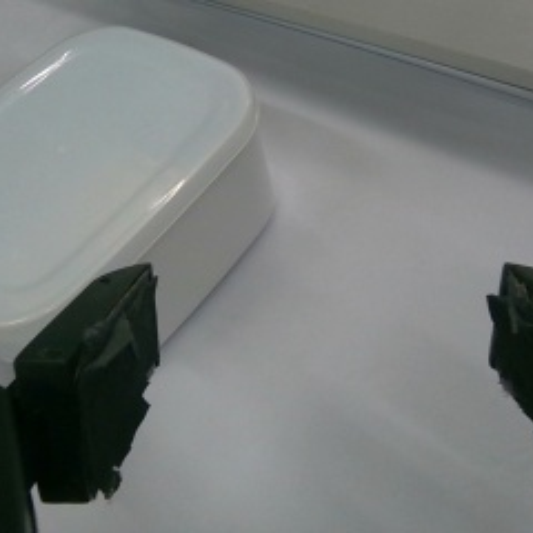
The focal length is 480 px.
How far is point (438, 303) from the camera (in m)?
0.19
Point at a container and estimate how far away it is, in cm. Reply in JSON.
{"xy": [96, 174], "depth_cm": 16.3}
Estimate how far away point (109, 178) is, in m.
0.16
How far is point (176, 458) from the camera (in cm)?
17.4
